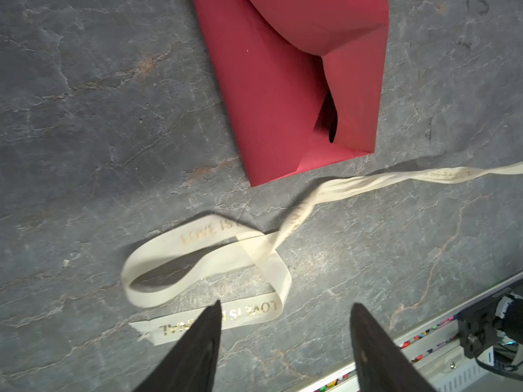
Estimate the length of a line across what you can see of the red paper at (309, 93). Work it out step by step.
Real span ≈ 16.3 cm
Edge pixels: (222, 93), (380, 93)
Apparent span = 380 - 222 = 158 px
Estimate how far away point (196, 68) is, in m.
0.211
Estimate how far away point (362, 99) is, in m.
0.215
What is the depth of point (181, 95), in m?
0.208
